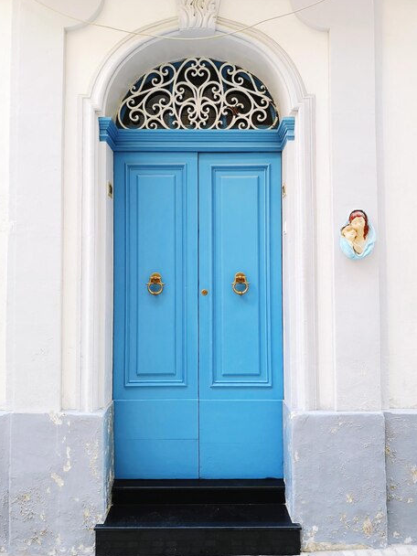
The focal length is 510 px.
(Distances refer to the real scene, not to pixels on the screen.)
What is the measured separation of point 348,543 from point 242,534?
804mm

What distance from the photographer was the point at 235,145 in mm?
4318

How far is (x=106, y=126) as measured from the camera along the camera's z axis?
13.2 feet

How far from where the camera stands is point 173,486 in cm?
410

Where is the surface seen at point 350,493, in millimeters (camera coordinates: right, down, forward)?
(1051, 1591, 3802)

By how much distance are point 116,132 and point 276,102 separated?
136 centimetres

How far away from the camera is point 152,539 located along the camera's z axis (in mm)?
3702

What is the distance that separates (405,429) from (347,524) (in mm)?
823

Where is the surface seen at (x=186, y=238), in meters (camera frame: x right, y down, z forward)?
(-0.19, -0.34, 4.35)

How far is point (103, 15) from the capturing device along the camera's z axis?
3986 millimetres

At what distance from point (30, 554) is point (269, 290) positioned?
8.86 feet

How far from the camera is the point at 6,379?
154 inches

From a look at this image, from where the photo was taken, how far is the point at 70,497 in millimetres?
3796

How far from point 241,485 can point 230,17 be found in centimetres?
371

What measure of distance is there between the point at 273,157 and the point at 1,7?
245cm

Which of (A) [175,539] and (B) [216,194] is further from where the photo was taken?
(B) [216,194]

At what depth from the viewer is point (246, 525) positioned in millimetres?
3734

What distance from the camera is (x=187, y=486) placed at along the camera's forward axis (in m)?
4.12

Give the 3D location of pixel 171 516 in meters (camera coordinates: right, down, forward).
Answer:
(-0.28, 1.80, 3.89)
